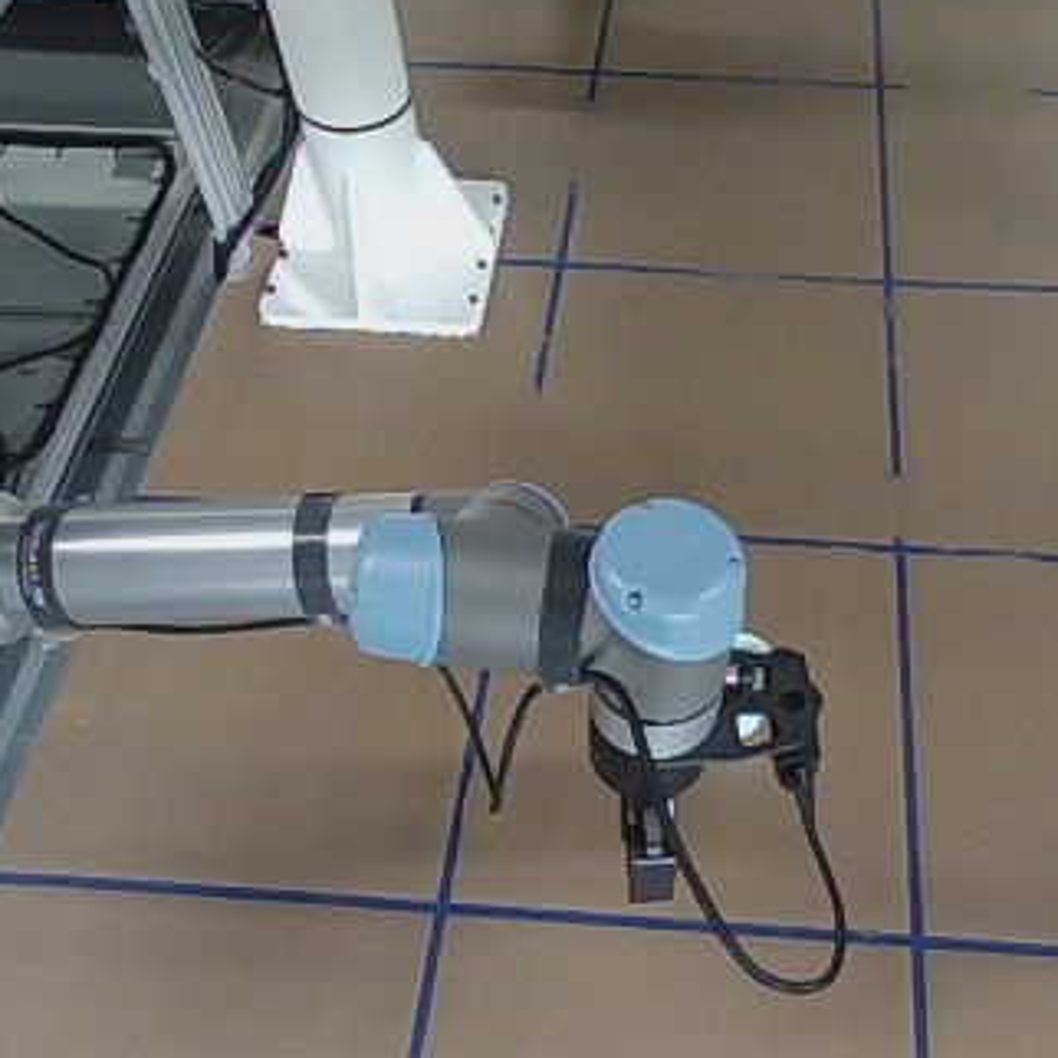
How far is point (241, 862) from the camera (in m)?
1.048
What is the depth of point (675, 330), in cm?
141.8
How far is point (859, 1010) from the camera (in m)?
0.979
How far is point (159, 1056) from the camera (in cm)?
95.6
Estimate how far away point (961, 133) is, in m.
1.640
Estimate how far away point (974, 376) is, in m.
1.384
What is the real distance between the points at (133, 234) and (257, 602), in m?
2.224
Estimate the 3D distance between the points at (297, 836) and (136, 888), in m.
0.137
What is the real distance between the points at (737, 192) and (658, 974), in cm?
100.7
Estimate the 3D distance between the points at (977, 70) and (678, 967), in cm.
133.7
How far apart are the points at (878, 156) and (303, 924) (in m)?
1.191
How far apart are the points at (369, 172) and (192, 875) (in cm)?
74.7
